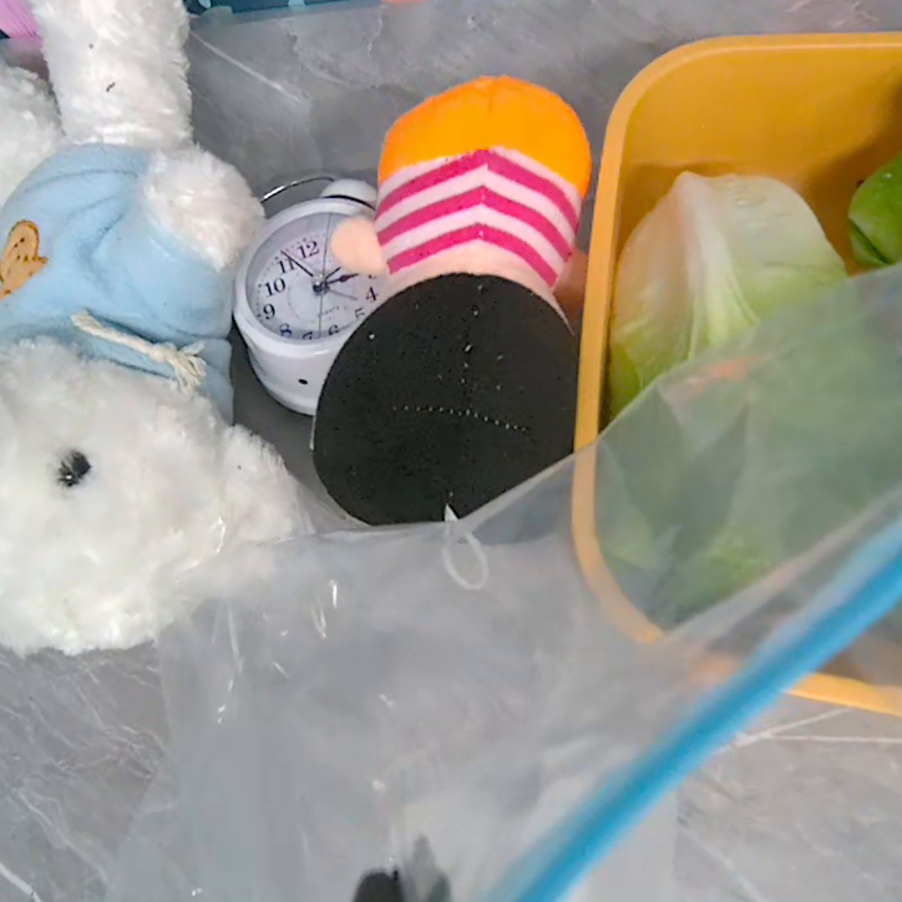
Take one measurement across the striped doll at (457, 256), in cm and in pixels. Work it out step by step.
Actual size ≈ 15.9 cm
Edge pixels: (435, 519), (473, 82)
Size in pixels = √((473 - 435)² + (519 - 82)²) = 439 px
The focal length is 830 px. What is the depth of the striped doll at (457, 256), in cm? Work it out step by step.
Distance from the camera = focal length · actual size / size in pixels = 830 · 15.9 / 439 = 30.1 cm
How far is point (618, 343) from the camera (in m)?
0.312
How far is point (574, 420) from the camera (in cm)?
29.6
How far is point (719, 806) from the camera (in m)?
0.314
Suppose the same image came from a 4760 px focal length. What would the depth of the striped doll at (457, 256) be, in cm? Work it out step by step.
Distance from the camera = focal length · actual size / size in pixels = 4760 · 15.9 / 439 = 172.4 cm
